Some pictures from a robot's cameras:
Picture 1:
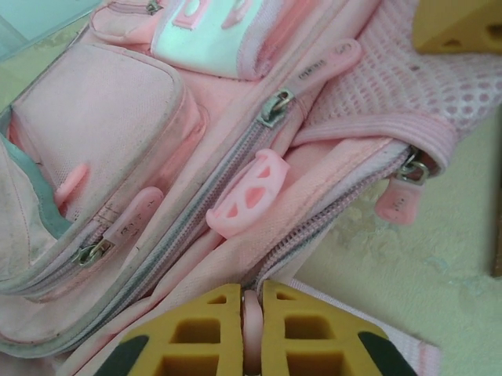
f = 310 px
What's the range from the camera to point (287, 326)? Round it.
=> 7 cm
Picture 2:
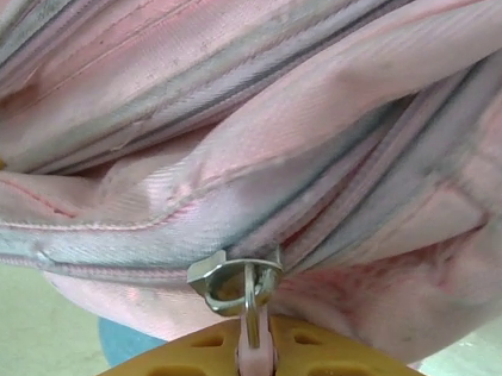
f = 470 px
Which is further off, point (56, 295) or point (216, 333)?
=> point (56, 295)
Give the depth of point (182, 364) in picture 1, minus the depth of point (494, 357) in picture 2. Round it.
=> -12 cm
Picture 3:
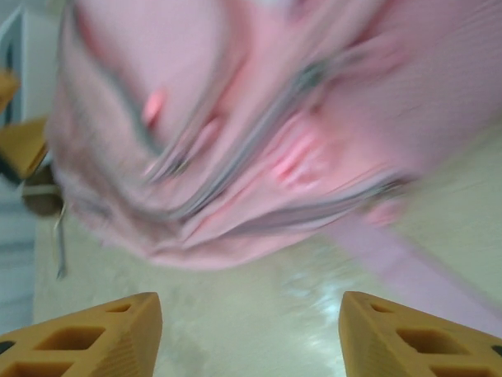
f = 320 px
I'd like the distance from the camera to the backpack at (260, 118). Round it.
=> 17 cm
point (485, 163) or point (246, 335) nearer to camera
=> point (485, 163)
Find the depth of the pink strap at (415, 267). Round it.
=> 17 cm
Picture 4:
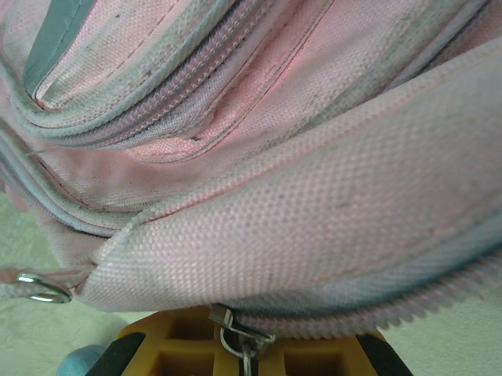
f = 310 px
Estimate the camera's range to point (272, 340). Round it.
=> 6 cm
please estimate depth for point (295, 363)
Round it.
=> 6 cm
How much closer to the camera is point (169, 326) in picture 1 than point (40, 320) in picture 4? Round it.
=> 20 cm
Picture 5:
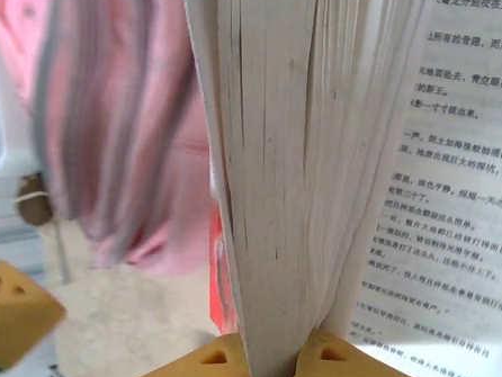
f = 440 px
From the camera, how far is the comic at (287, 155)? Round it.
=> 8 cm
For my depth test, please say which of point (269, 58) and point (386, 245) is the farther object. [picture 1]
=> point (386, 245)
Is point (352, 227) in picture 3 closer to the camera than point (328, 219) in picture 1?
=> no
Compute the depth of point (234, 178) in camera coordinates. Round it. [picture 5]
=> 7 cm
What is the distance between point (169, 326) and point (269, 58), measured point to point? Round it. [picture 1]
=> 12 cm
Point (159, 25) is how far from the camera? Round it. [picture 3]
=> 21 cm
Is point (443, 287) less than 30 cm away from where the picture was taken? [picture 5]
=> yes
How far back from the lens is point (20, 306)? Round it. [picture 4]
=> 29 cm
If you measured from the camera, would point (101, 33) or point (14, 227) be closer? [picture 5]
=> point (101, 33)
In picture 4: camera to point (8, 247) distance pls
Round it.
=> 31 cm
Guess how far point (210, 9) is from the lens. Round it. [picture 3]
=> 18 cm
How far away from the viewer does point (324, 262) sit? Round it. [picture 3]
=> 20 cm
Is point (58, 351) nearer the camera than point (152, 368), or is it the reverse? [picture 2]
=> point (152, 368)
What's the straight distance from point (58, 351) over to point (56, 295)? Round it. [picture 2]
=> 4 cm
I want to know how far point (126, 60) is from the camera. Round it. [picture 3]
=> 24 cm
